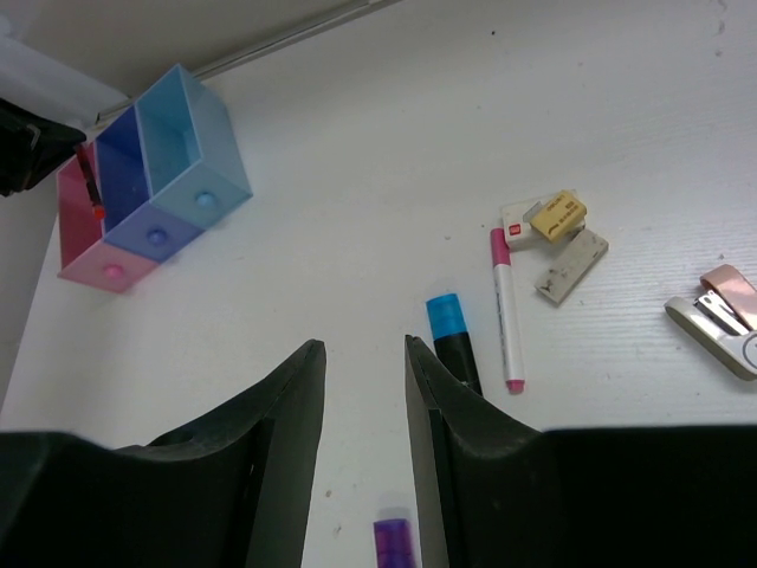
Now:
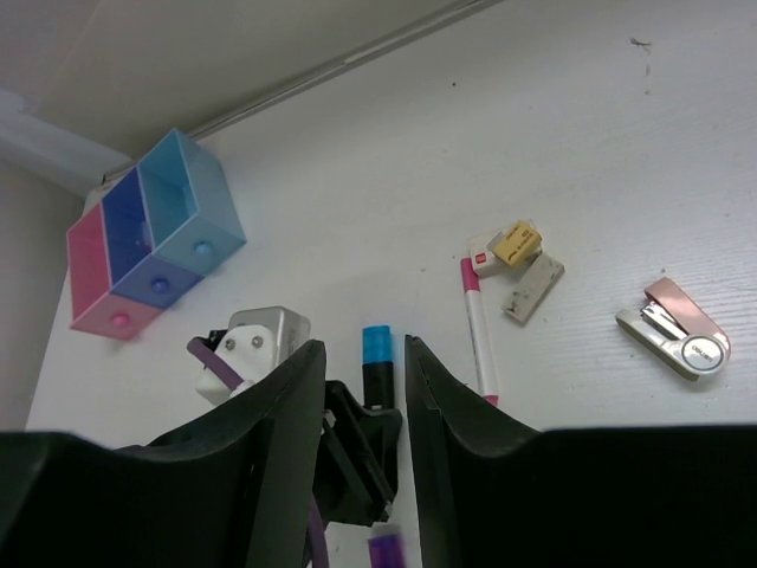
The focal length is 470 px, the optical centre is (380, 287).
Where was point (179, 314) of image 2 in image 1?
[176, 269]
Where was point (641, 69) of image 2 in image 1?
[714, 26]
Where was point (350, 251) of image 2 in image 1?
[367, 212]
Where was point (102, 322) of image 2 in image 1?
[93, 272]
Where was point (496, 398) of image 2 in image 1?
[522, 383]
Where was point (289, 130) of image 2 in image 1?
[304, 75]
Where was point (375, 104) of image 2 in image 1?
[402, 52]
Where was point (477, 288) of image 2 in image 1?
[507, 262]
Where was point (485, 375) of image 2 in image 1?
[512, 357]
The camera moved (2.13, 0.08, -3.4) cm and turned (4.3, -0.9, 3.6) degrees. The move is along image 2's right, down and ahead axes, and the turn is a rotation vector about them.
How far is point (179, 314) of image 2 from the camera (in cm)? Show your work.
In image 1: (176, 269)
Lens distortion: small
With the camera's turn undone = (176, 269) rotated by (-4.3, 0.9, -3.6) degrees = (185, 317)
Shift in x = 185 - 179 = 6 px, too small to triangulate
Estimated depth: about 57.5 cm
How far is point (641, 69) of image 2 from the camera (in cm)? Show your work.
In image 1: (714, 26)
Lens distortion: small
With the camera's turn undone = (714, 26) rotated by (-4.3, 0.9, -3.6) degrees = (696, 48)
Shift in x = 696 - 641 = 55 px
Pixels from centre = 696 - 380 = 316 px
Depth = (focal length * move right - pixels from centre * move ahead) / shift = (470 * 2.13 - 316 * (-3.4)) / 55 = (1001.1 - (-1074.4)) / 55 = 2075.5 / 55 = 37.7 cm
